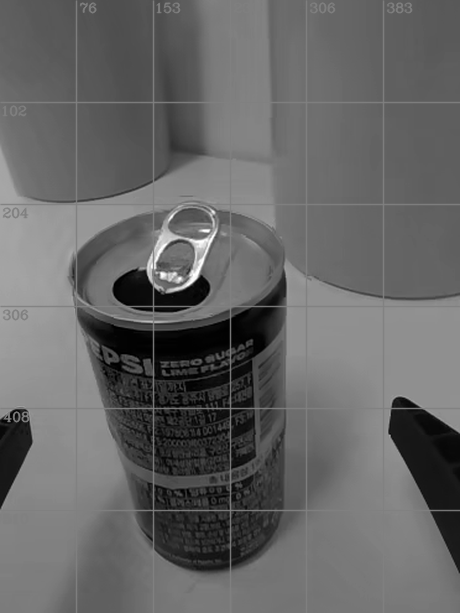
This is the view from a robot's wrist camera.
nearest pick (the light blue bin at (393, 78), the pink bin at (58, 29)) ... the light blue bin
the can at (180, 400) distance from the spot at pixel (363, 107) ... 17 cm
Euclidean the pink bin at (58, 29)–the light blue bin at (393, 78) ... 24 cm
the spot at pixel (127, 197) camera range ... 40 cm
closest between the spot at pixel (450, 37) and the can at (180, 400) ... the can at (180, 400)
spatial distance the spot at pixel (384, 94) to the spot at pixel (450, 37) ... 3 cm
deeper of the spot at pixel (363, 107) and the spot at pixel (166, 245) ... the spot at pixel (363, 107)
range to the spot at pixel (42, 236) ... 35 cm
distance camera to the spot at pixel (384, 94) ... 21 cm
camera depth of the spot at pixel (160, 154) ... 43 cm
